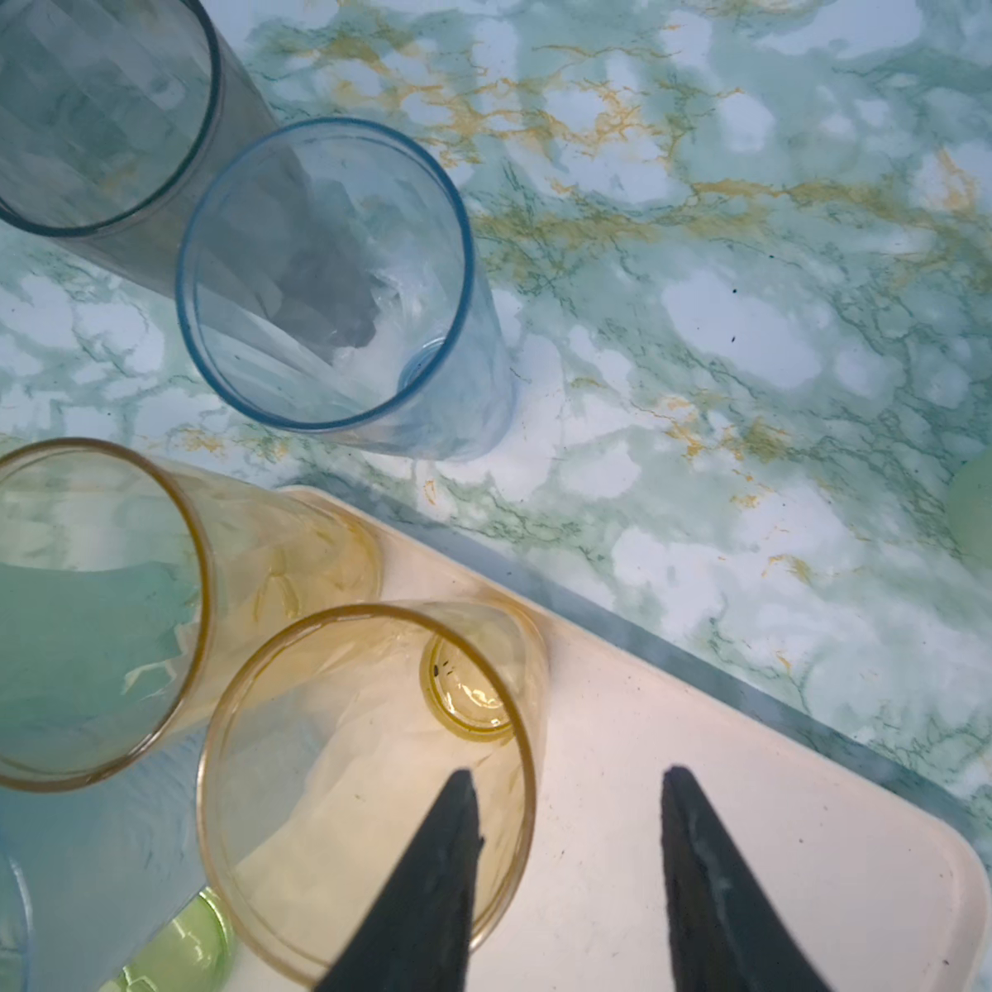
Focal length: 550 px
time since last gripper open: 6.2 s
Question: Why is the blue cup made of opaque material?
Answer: It isn't opaque, the blue cup is see-through.

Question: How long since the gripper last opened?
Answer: The gripper last opened 6.2 s ago.

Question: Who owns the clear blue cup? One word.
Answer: Unknown

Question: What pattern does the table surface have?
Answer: Marbled, with green patches and gold veins

